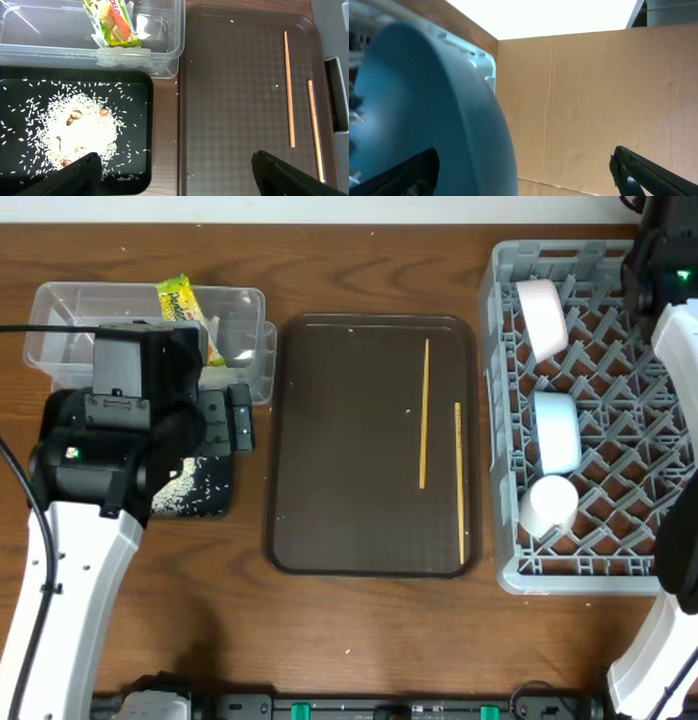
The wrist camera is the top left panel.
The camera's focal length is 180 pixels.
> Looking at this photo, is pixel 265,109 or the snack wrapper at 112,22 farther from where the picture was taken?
Pixel 265,109 is more distant.
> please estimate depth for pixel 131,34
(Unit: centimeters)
27.5 centimeters or so.
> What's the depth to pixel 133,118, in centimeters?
Close to 30.8 centimeters.
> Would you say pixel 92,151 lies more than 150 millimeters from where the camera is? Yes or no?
yes
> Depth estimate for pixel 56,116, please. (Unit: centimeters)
Close to 29.2 centimeters.
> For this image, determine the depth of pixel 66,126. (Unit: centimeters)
Pixel 66,126 sits about 29.1 centimeters away.
